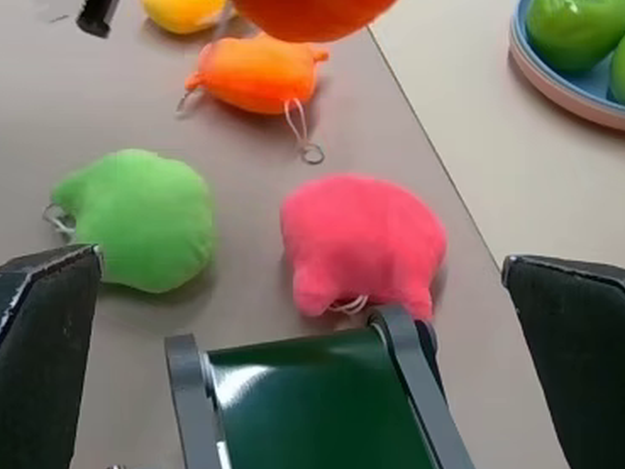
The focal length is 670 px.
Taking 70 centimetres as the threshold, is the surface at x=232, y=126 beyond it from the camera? nope
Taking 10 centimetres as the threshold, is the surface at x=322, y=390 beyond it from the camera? yep
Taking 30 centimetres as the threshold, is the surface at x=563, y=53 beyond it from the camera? yep
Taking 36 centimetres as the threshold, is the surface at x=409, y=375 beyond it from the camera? nope
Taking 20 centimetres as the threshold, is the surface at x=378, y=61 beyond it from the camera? yep
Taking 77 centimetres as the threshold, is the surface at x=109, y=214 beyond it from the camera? nope
